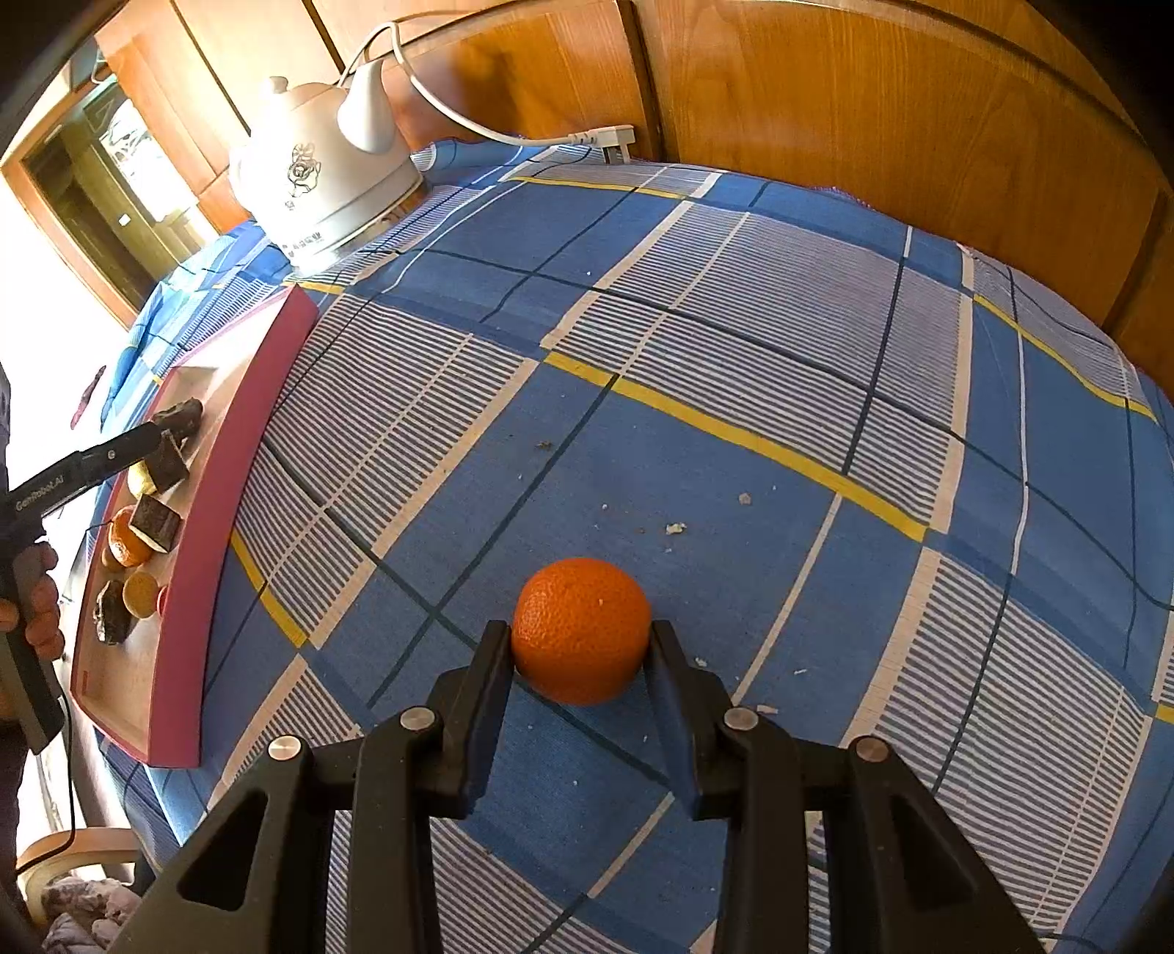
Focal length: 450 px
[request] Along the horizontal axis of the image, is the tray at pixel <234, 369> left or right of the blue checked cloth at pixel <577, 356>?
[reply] left
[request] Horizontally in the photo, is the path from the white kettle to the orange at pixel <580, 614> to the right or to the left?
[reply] right
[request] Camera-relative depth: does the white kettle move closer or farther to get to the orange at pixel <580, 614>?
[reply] closer
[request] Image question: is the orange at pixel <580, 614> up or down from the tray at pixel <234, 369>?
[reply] down
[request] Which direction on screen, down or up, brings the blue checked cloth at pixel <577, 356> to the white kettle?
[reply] up
